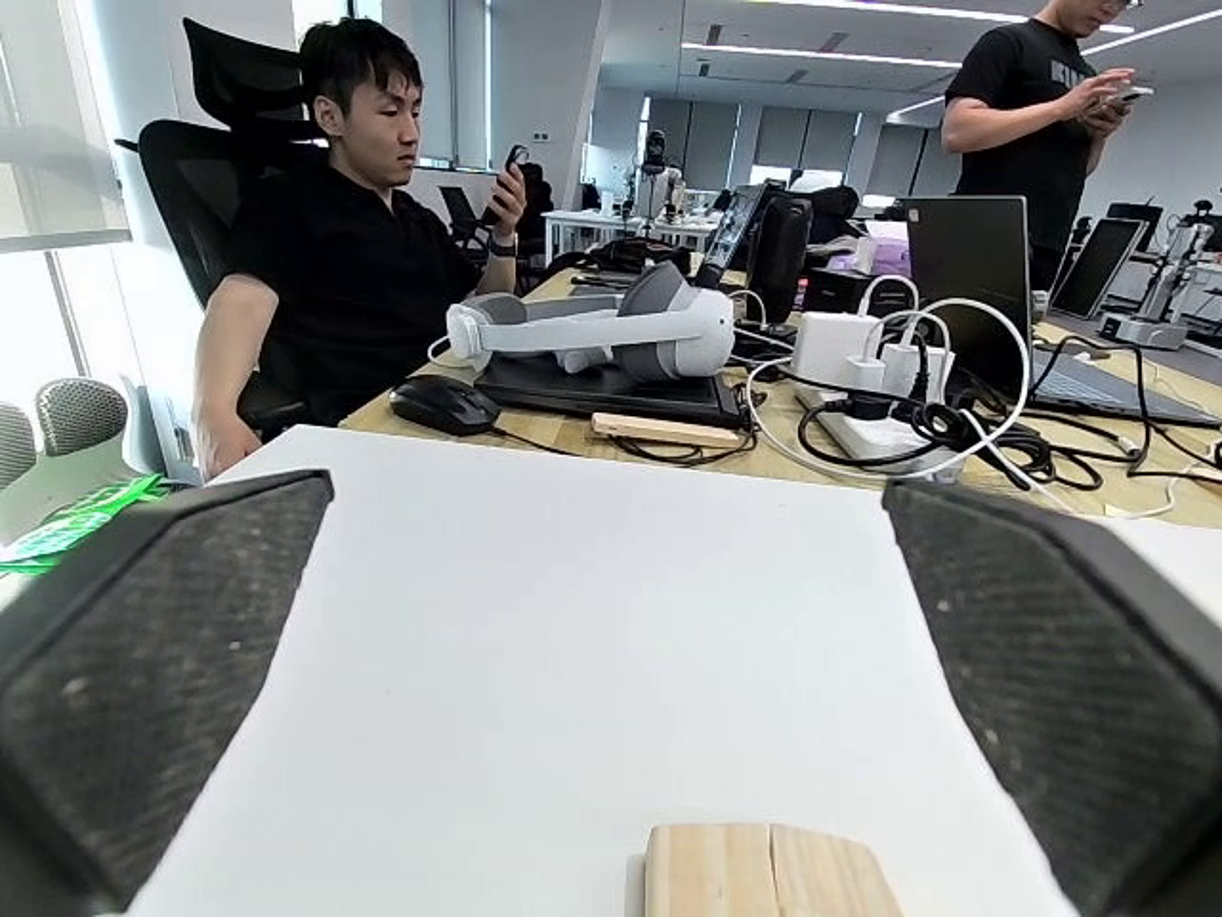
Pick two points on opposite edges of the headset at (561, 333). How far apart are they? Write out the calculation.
True span ≈ 28.2 cm
Edge pixels: (451, 346), (731, 314)
Span in the image = √((731 - 451)² + (346 - 314)²) = 282 px
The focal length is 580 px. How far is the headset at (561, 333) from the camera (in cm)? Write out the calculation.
Distance = focal length · true span / span in the image = 580 · 28.2 / 282 = 58.0 cm
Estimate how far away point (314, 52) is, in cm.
95.2
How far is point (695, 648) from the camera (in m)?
0.288
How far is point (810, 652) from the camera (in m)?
0.290
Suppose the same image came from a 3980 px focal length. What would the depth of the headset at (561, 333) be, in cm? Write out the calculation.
Distance = focal length · true span / span in the image = 3980 · 28.2 / 282 = 398.0 cm
